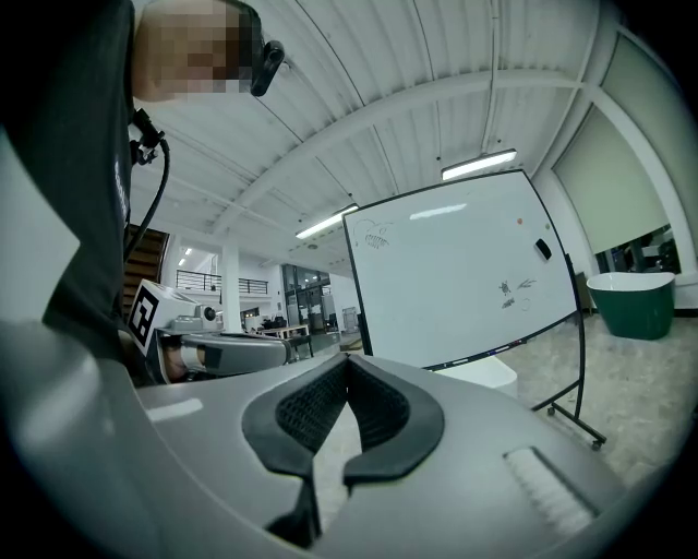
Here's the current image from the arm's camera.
| the spot at pixel (251, 345) depth from viewpoint | 0.12m. |
| measured distance the spot at pixel (387, 181) to the spot at pixel (255, 353) | 2.57m. |
| the spot at pixel (324, 298) distance to camera | 5.53m. |
| closest to lens, the spot at pixel (346, 203) or the spot at pixel (255, 353) | The spot at pixel (255, 353). |
| depth to the spot at pixel (333, 270) | 4.50m. |
| the spot at pixel (404, 356) camera depth | 0.69m. |
